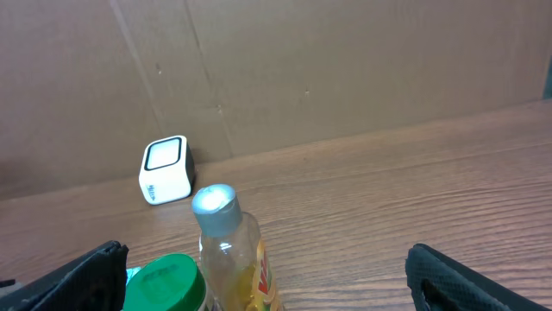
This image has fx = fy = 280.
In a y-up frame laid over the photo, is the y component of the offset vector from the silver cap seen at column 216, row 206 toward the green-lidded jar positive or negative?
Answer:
Negative.
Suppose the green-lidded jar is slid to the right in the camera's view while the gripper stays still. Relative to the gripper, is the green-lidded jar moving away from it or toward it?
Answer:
Toward it.
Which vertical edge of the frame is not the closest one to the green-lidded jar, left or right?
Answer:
Right.
